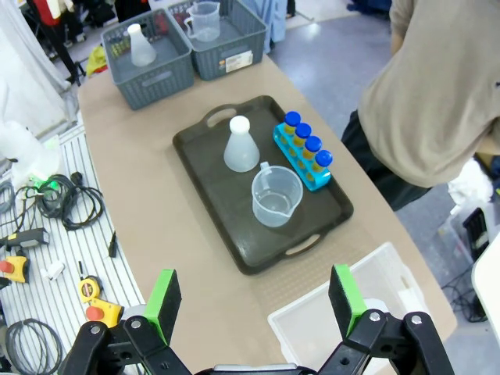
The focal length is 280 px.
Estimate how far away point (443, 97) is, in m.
0.472
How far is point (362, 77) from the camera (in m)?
2.019
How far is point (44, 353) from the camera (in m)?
0.585
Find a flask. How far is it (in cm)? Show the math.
Position in the image: (240, 145)
Opposite edges: (228, 141), (257, 147)
Size in the image = √((257 − 228)² + (147 − 141)²) = 30 px
Physical size ≈ 6.7 cm
Depth = focal length × physical size / size in the image = 280 × 6.7 / 30 = 62.5 cm
